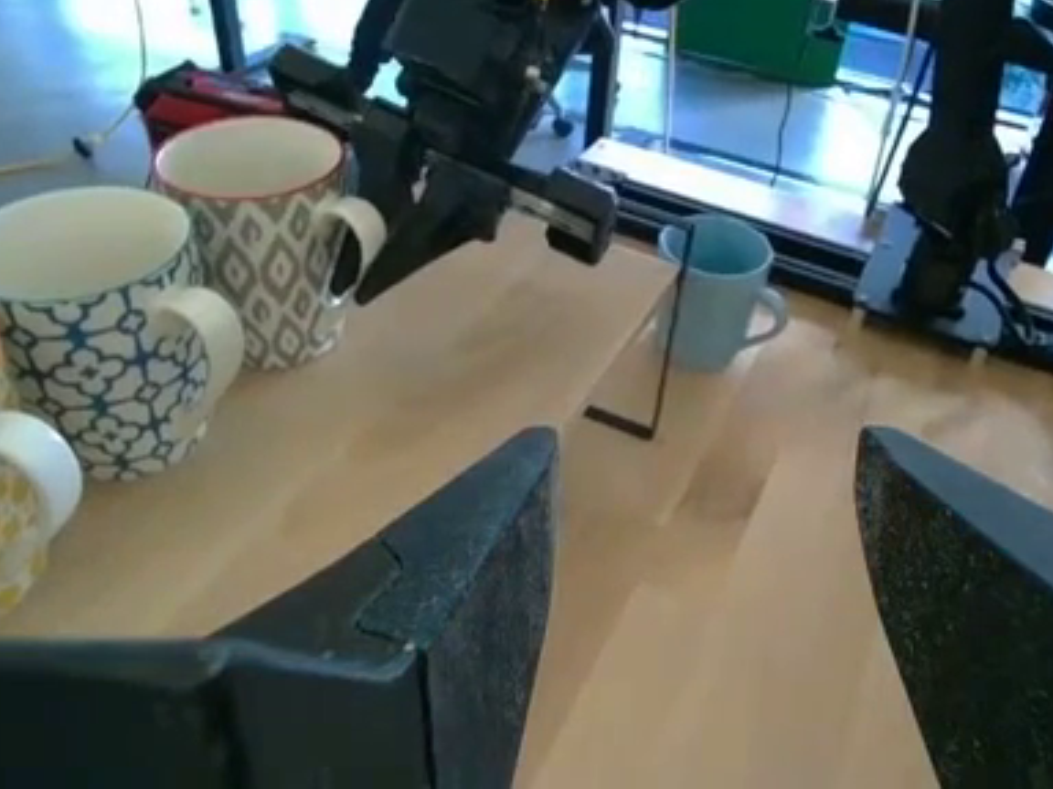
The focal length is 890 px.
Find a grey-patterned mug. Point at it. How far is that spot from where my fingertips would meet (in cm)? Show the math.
Where the fingertips would meet: at (704, 461), depth ≈ 11.0 cm
Grey-patterned mug: at (250, 171), depth ≈ 41.0 cm
Forward = object depth - fingertip depth = 41.0 - 11.0 = 30.0 cm
Right of the fingertips ≈ -18.2 cm
Down from the fingertips ≈ -8.2 cm
Total distance = √(forward² + right² + down²) = √(30.0² + (-18.2)² + (-8.2)²) = 36.0 cm
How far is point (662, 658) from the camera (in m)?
0.508
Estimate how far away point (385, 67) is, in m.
0.441
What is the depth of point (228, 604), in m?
0.342
